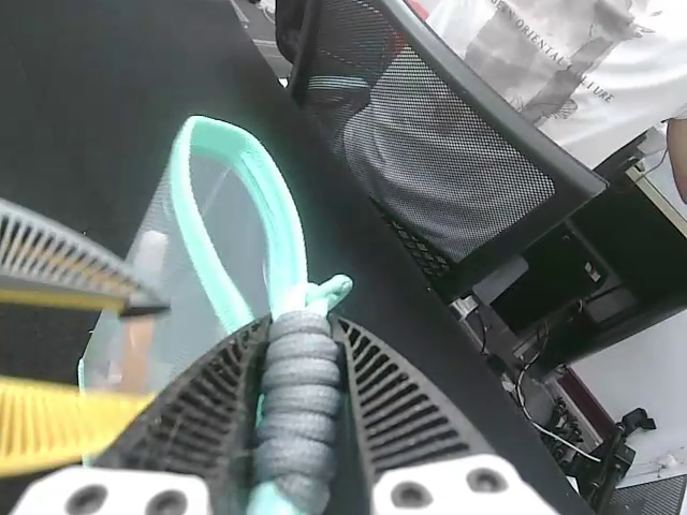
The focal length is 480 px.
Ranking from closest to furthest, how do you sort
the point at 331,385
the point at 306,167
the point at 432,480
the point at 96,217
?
the point at 432,480, the point at 331,385, the point at 96,217, the point at 306,167

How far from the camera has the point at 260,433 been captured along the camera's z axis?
10.4cm

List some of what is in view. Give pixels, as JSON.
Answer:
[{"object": "mesh office chair", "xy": [451, 161]}, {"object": "mint band", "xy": [274, 225]}]

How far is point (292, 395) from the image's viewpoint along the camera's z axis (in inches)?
4.21

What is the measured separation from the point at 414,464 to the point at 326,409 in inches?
1.09

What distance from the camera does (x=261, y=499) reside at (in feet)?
0.31

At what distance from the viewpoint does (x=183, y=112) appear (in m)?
0.48

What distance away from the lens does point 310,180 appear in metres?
0.53

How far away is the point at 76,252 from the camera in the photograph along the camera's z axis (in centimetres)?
16.6

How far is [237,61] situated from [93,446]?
0.52 m

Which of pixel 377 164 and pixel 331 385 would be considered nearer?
pixel 331 385

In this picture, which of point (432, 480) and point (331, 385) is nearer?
point (432, 480)

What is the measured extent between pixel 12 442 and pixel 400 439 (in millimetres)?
106

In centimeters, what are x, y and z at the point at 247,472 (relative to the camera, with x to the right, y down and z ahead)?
(-2.1, 4.3, 9.7)

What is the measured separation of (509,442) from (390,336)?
0.518ft

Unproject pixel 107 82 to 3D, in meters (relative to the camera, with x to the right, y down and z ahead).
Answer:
(-0.230, -0.164, 0.453)

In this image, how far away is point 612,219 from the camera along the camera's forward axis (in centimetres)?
132.8

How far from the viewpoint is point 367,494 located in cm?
7.8
